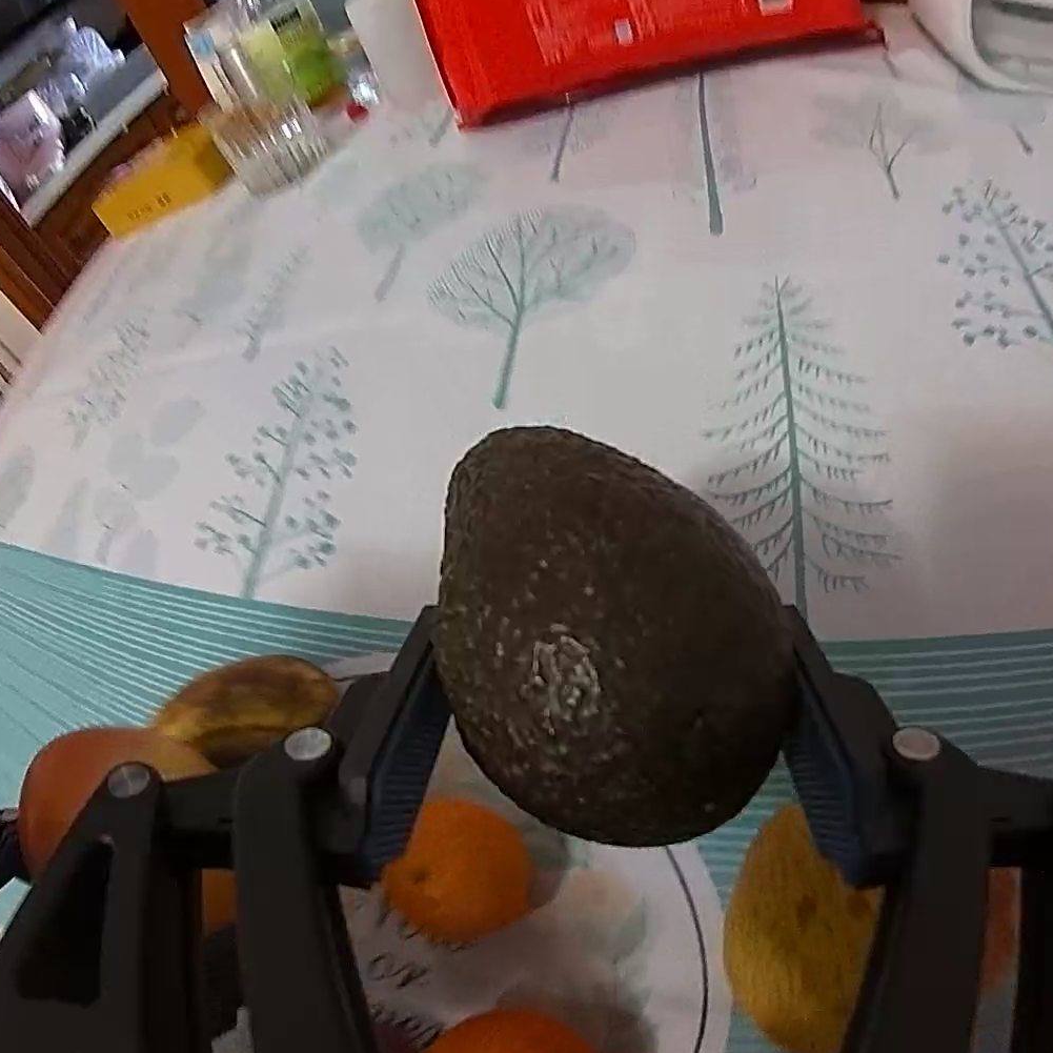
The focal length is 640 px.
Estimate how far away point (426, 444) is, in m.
0.247
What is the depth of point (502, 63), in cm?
34.4
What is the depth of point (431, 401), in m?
0.259
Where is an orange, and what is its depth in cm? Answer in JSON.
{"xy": [458, 882], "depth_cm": 12.7}
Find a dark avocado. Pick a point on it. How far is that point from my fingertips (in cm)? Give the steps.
Where the fingertips would meet: at (613, 627), depth ≈ 12.9 cm
Dark avocado: at (615, 653), depth ≈ 7.6 cm
Forward = object depth - fingertip depth = 7.6 - 12.9 = -5.3 cm
Right of the fingertips ≈ 0.0 cm
Down from the fingertips ≈ -1.2 cm
Total distance = sqrt(forward^2 + right^2 + down^2) = sqrt((-5.3)^2 + 0.0^2 + (-1.2)^2) = 5.4 cm
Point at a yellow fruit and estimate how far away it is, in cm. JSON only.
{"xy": [236, 710], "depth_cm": 16.8}
